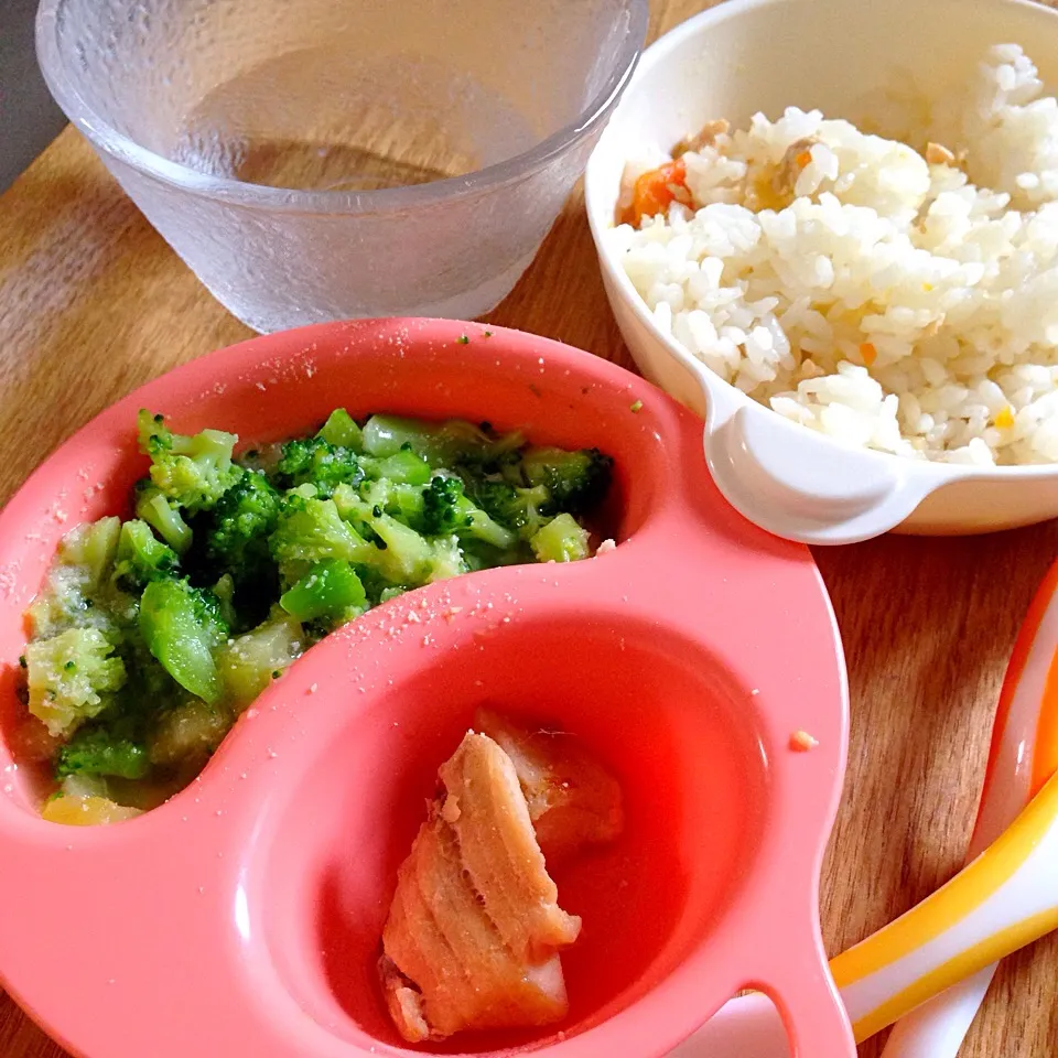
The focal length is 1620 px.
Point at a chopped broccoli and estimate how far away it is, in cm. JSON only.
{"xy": [267, 575], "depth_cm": 27.3}
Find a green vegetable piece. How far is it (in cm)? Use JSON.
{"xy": [184, 634], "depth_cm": 25.6}
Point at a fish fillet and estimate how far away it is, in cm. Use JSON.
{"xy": [485, 894], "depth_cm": 24.2}
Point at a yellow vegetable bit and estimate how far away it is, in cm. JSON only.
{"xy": [86, 811], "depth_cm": 24.5}
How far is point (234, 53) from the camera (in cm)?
32.8
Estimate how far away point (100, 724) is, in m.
0.26
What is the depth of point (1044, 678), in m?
0.26
